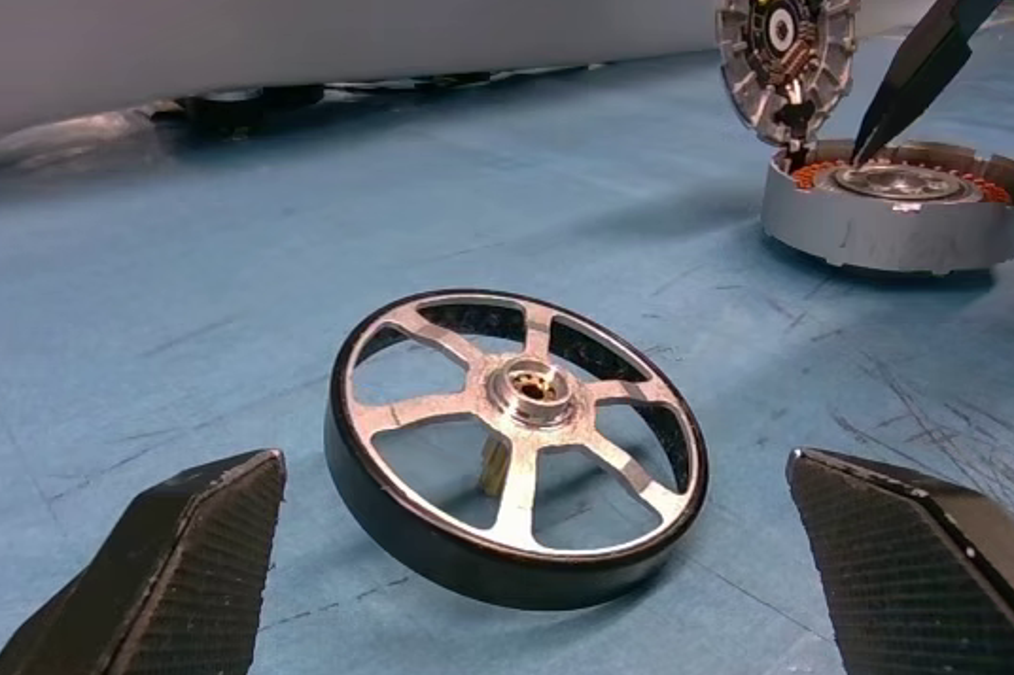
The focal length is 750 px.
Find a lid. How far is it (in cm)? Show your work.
Location: (784, 17)
Opposite edges: (721, 54), (852, 54)
Apparent size = 852 − 721 = 131 px
Real size ≈ 5.0 cm
Depth = focal length × real size / apparent size = 750 × 5.0 / 131 = 28.6 cm
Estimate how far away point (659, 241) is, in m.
0.319
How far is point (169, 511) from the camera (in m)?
0.077
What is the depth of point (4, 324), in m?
0.255
